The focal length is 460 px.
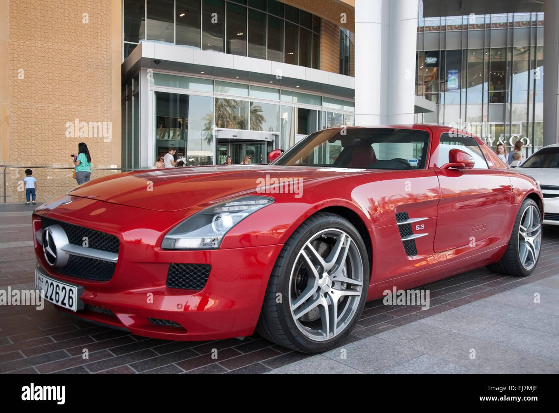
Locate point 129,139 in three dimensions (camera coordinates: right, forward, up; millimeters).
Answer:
(-5520, 17047, 2479)

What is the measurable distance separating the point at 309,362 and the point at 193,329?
68cm

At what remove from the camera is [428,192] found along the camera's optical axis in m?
3.34

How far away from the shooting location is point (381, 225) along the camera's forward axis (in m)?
2.94

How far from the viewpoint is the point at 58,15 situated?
50.2ft

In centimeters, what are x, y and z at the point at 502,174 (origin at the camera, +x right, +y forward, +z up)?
(211, 438, 30)

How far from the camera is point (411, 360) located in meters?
2.53

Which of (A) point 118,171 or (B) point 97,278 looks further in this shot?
(A) point 118,171

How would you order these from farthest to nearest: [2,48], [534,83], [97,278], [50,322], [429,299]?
1. [534,83]
2. [2,48]
3. [429,299]
4. [50,322]
5. [97,278]

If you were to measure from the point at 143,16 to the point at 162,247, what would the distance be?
17365 millimetres

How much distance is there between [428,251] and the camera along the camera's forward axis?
131 inches

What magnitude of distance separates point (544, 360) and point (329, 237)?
1.38 meters

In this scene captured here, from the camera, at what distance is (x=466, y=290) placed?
4172mm

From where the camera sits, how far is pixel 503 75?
115 ft

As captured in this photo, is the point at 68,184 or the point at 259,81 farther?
the point at 259,81

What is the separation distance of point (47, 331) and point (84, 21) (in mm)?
15464

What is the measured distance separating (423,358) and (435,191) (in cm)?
131

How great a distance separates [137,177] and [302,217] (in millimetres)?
1267

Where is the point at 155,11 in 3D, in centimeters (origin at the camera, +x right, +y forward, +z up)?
(-469, 1750, 737)

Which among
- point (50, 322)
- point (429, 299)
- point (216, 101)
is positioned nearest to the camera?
point (50, 322)

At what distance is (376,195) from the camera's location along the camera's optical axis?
2.95m

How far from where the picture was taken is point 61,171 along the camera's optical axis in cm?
1523

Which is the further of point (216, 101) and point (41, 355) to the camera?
point (216, 101)
